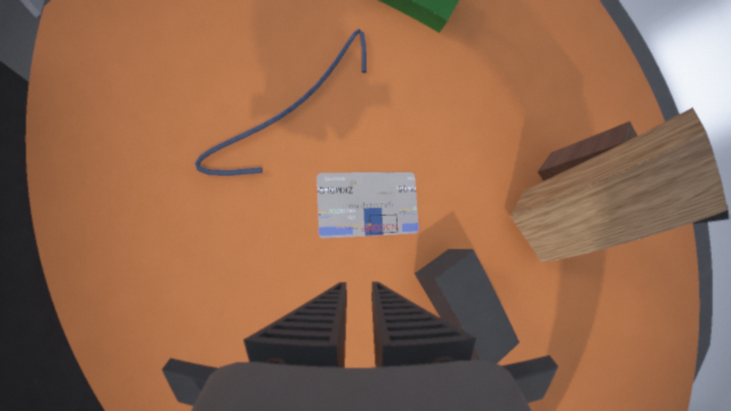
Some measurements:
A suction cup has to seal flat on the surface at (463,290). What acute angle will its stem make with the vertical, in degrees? 0
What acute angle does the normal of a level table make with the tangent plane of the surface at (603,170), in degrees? 0
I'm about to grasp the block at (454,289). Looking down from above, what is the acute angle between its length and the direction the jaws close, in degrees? 59
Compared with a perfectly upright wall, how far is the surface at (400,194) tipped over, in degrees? 90
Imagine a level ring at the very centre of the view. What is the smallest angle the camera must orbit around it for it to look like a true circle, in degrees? 13
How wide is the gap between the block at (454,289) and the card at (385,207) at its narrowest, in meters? 0.03
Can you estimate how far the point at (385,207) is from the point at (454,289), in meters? 0.09
